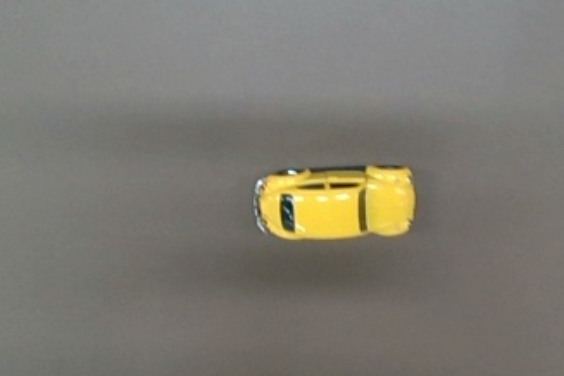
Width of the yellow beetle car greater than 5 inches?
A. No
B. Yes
A.
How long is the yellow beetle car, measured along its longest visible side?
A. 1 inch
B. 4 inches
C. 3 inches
B.
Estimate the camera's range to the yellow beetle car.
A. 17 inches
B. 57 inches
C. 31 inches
A.
